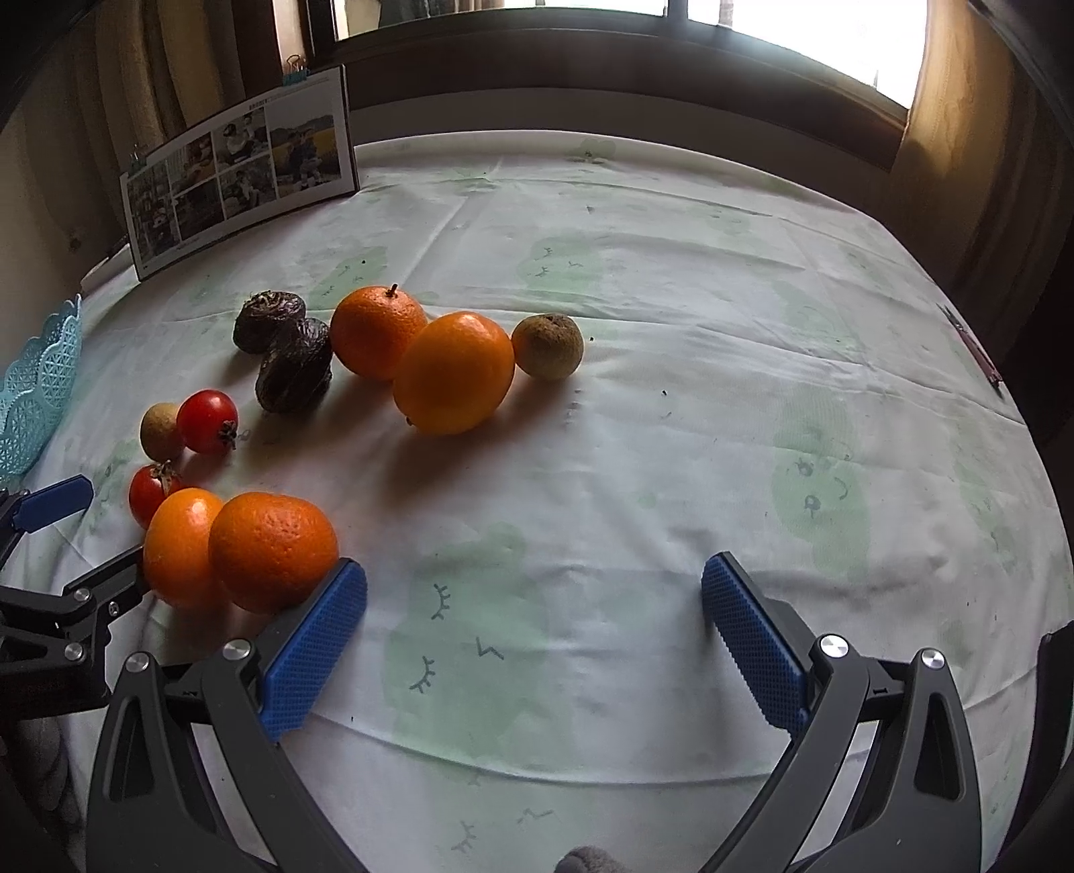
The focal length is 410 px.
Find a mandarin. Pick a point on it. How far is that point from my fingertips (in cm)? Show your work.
Where the fingertips would meet: at (537, 557), depth: about 12.9 cm
Mandarin: at (456, 371), depth: about 12.4 cm
Forward = object depth - fingertip depth = 12.4 - 12.9 = -0.5 cm
Right of the fingertips: about -2.5 cm
Down from the fingertips: about -5.9 cm
Straight-line distance = sqrt(forward^2 + right^2 + down^2) = sqrt((-0.5)^2 + (-2.5)^2 + (-5.9)^2) = 6.4 cm
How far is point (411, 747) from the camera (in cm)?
8.4
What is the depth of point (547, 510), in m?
0.12
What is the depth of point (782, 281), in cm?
20.9
